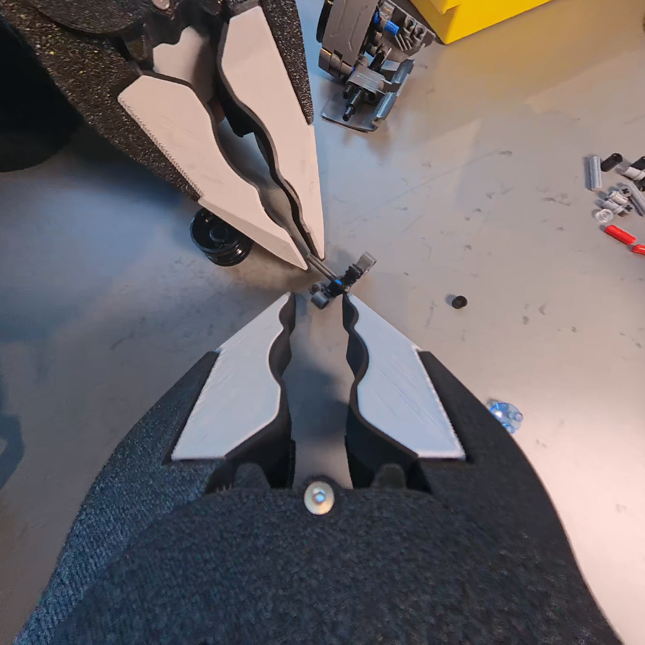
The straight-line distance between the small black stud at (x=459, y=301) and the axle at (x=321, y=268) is 85 millimeters.
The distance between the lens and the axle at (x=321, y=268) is 153 millimeters.
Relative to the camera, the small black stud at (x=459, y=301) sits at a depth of 162 millimeters.
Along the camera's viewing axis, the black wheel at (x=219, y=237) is 159 millimeters out.
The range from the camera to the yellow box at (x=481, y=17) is 195 millimeters.
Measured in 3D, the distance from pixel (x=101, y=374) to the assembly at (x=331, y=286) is 144 millimeters.
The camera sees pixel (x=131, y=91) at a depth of 100 millimeters.
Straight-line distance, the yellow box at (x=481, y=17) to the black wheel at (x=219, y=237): 246 millimeters.
